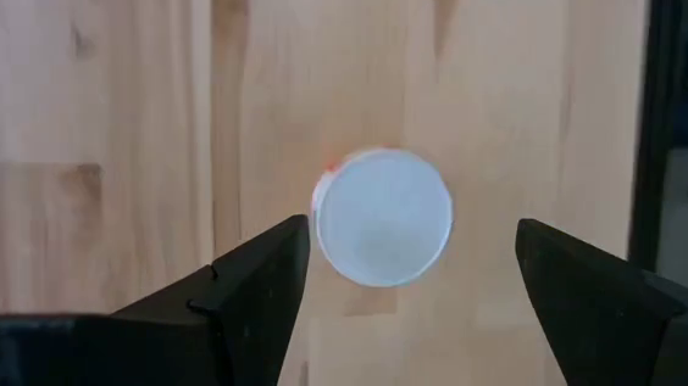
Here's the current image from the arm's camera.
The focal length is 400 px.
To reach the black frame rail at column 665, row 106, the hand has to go right.
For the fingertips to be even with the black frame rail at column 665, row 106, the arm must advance 14 cm.
